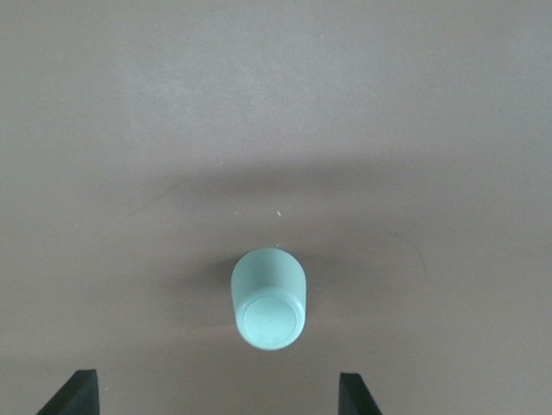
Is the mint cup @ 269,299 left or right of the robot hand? Right, that's it.
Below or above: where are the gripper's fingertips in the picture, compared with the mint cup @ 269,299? The gripper's fingertips appear below the mint cup @ 269,299 in the picture.
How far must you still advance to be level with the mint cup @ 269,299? It's 0.158 m.
